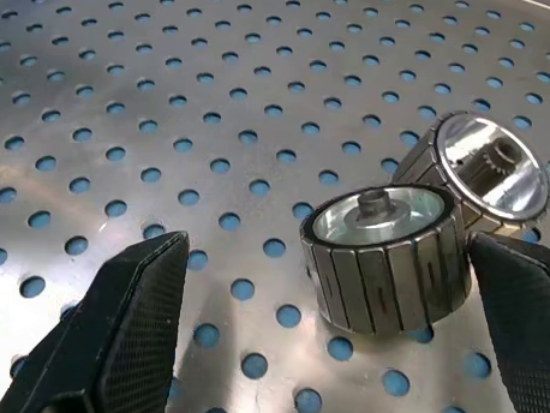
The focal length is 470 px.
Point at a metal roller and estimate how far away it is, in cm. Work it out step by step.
Pixel: (387, 261)
Edges: (310, 272), (463, 247)
Span in pixels = sqrt((463 - 310)^2 + (272 - 247)^2) = 155 px
Physical span ≈ 3.2 cm
Depth = focal length * physical span / span in pixels = 470 * 3.2 / 155 = 9.7 cm
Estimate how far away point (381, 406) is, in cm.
10.8
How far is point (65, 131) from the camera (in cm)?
15.6
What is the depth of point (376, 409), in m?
0.108
